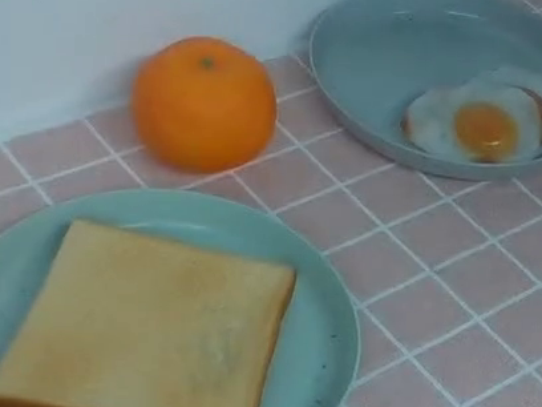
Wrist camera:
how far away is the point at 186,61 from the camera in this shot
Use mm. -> 666 millimetres.
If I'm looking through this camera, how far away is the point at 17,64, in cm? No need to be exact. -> 67 centimetres.
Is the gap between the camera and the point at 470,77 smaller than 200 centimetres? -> Yes.
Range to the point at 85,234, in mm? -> 593 millimetres.
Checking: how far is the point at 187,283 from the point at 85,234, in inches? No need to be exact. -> 2 inches.
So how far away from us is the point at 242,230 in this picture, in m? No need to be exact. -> 0.65 metres.
